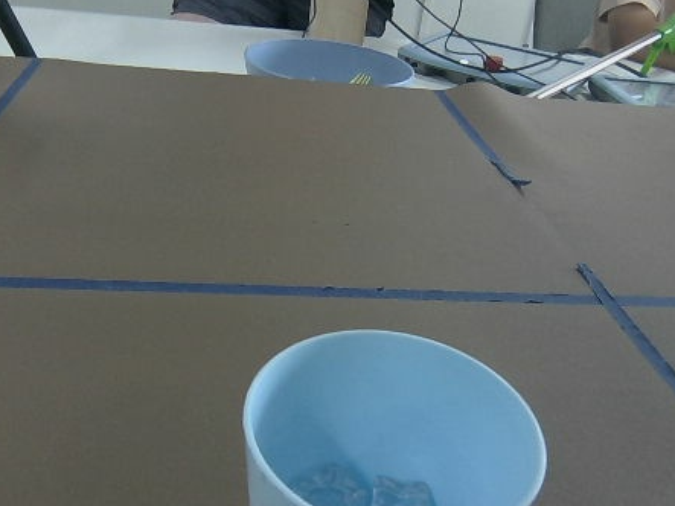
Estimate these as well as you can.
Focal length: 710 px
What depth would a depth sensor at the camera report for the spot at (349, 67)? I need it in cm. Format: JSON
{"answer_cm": 91.1}
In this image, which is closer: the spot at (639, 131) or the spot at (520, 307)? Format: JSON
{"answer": "spot at (520, 307)"}
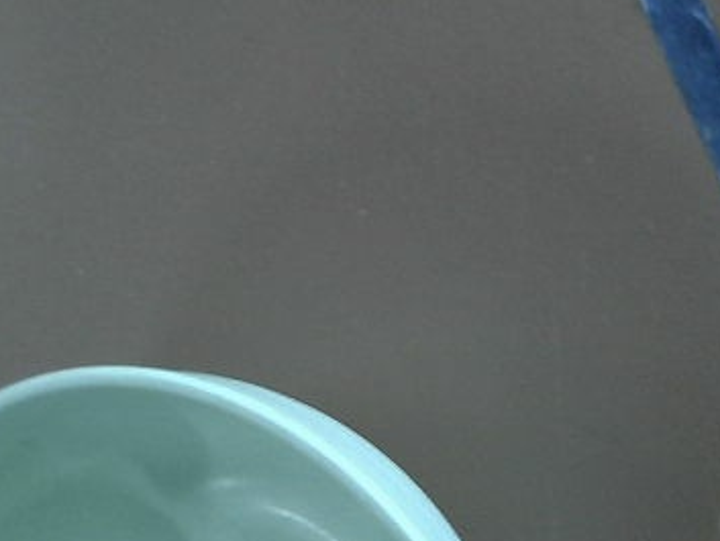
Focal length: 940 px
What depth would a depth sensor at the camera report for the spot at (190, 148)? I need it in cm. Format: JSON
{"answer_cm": 21.3}
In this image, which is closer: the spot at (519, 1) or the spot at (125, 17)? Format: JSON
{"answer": "spot at (519, 1)"}
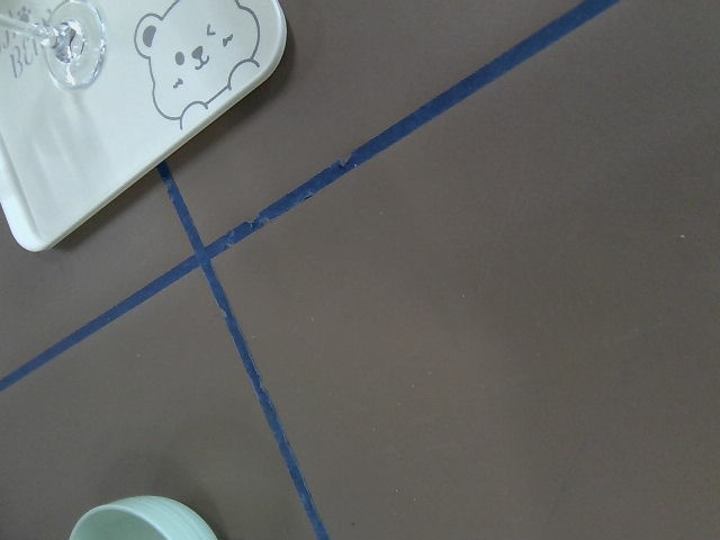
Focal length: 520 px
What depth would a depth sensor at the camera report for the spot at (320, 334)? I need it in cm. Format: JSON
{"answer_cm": 34.8}
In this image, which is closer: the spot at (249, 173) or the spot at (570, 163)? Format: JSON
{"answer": "spot at (570, 163)"}
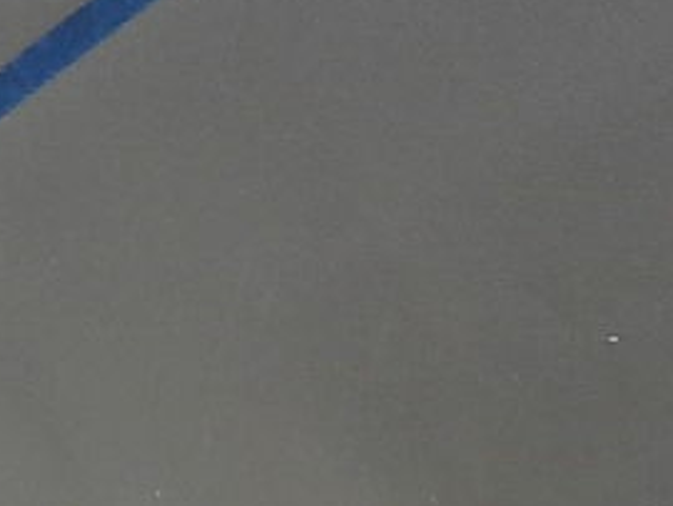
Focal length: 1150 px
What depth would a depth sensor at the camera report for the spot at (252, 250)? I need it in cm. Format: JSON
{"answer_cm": 26.7}
